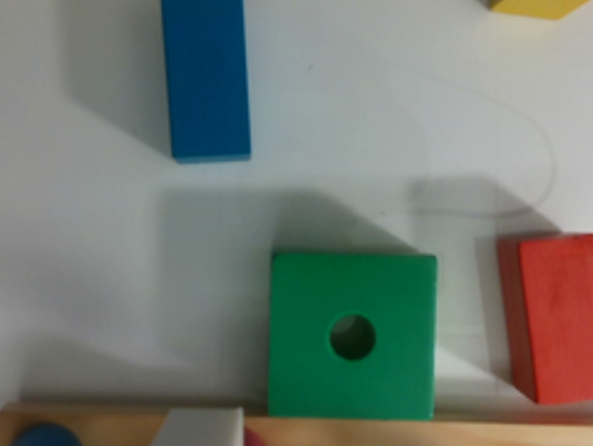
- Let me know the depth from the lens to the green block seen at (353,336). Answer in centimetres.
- Maybe 29 cm.
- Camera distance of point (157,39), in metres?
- The camera is 0.29 m from point (157,39).
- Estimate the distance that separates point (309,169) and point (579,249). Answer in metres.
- They're about 0.10 m apart.
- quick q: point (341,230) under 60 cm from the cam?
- yep
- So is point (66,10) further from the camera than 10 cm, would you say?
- yep
